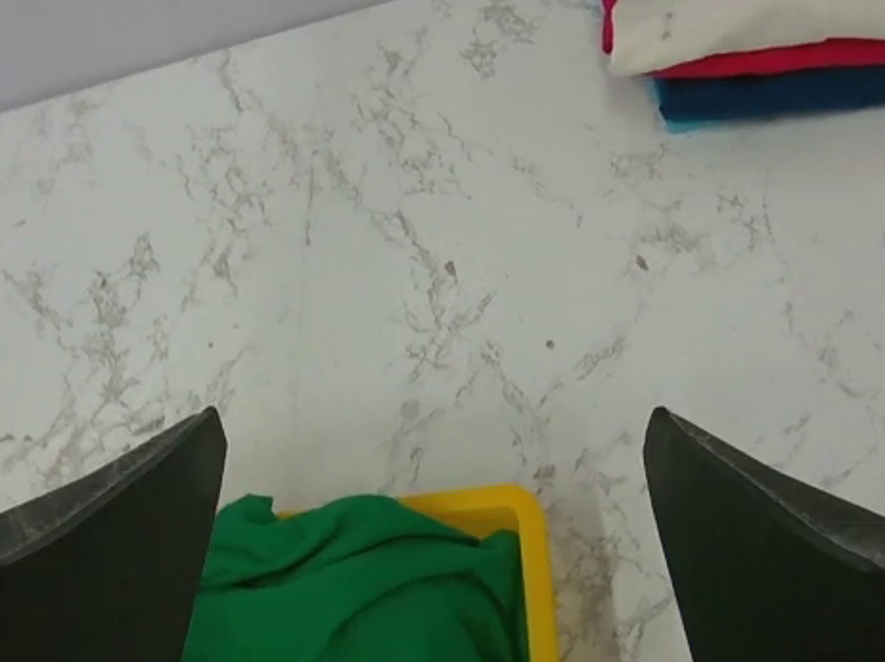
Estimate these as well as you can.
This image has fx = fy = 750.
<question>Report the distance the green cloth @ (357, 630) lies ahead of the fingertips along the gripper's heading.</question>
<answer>Approximately 1.4 inches.</answer>
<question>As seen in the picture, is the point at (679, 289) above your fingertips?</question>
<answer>Yes.</answer>
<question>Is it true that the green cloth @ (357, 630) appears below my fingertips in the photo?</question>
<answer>Yes.</answer>
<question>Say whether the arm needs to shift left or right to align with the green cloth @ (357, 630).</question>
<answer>Left.</answer>
